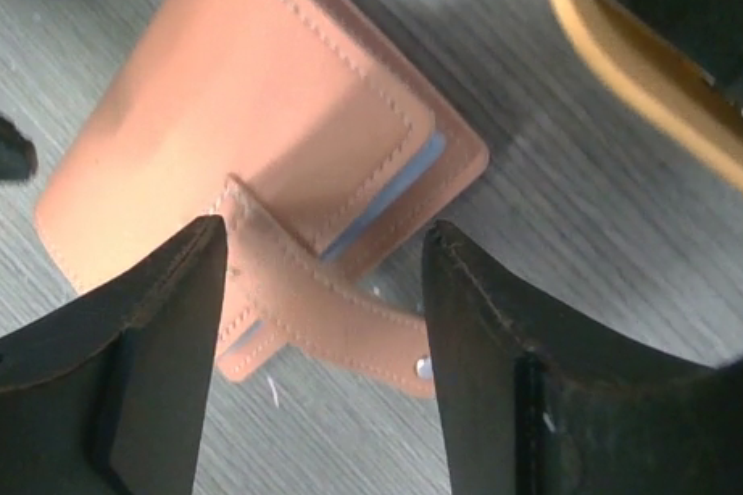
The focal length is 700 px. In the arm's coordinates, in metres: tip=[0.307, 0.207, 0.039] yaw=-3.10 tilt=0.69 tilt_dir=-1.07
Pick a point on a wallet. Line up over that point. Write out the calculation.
Wallet: pixel (268, 123)
Where the gripper would land: (323, 229)
Gap right in the image ≈ -0.013 m
Gap up in the image ≈ 0.023 m
Image right, in the arm's axes = (cos(yaw), sin(yaw)) = (cos(-3.10), sin(-3.10)) = (-0.999, -0.042)
Image up, in the arm's axes = (-sin(yaw), cos(yaw)) = (0.042, -0.999)
Move = gap right · image right + gap up · image up = -0.013 · (-0.999, -0.042) + 0.023 · (0.042, -0.999) = (0.014, -0.022) m
Target = tip + move = (0.307, 0.207) + (0.014, -0.022) = (0.321, 0.185) m
Distance to move = √(0.014² + (-0.022)²) = 0.026 m
Lined up before moving (within 0.02 m)? 0.026 ≥ 0.02, so no
